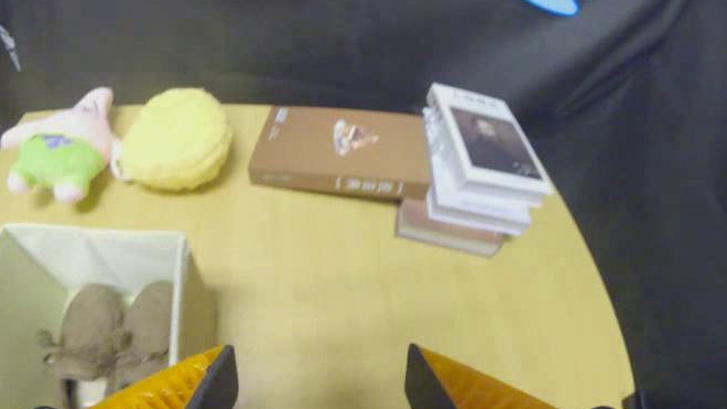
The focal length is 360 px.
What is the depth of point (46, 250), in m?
0.280
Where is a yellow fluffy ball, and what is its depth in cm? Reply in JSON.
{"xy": [177, 136], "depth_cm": 44.5}
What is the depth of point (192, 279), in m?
0.287
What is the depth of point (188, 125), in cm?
45.8
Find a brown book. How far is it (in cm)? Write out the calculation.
Location: (329, 150)
Opposite edges: (256, 145), (427, 158)
Apparent size = √((427 - 256)² + (158 - 145)²) = 171 px
Physical size ≈ 26.4 cm
Depth = focal length · physical size / apparent size = 360 · 26.4 / 171 = 55.6 cm
